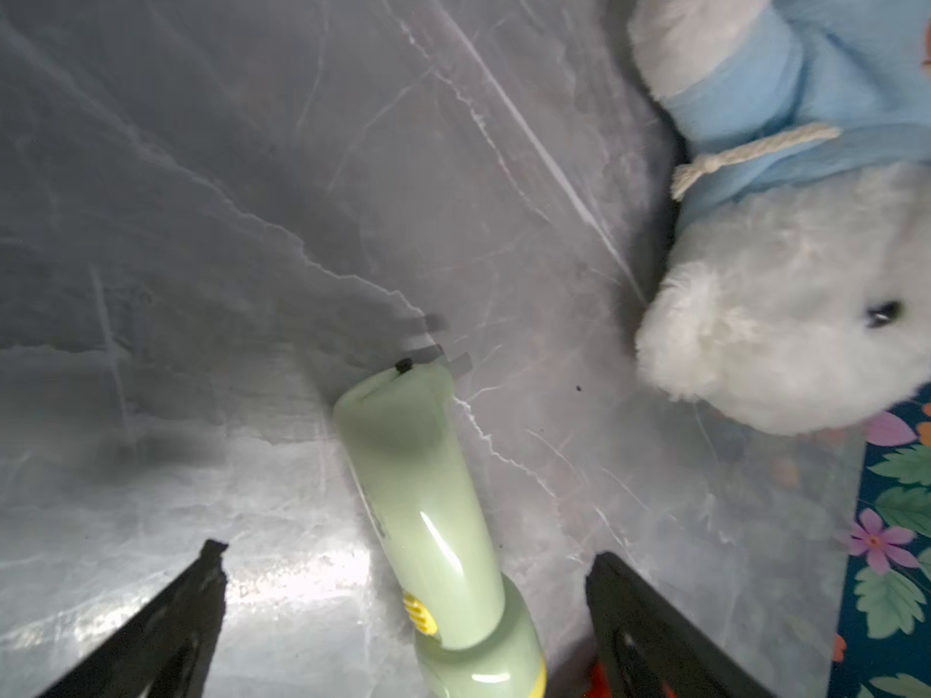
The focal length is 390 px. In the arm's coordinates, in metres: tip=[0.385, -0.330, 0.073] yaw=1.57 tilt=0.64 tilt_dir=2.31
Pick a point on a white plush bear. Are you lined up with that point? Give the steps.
White plush bear: at (827, 280)
Where the gripper would land if lowered vertically: (365, 514)
Error right in the image: about 0.159 m
Error up in the image: about 0.072 m
Image right, in the arm's axes = (cos(yaw), sin(yaw)) = (cos(1.57), sin(1.57)) = (0.001, 1.000)
Image up, in the arm's axes = (-sin(yaw), cos(yaw)) = (-1.000, 0.001)
Move = error right * image right + error up * image up = 0.159 * (0.001, 1.000) + 0.072 * (-1.000, 0.001) = (-0.072, 0.159) m
New position = tip + move = (0.385, -0.330) + (-0.072, 0.159) = (0.313, -0.171) m
Distance to move = sqrt((-0.072)^2 + 0.159^2) = 0.175 m
Lined up (within 0.02 m)? 0.175 >= 0.02, so no
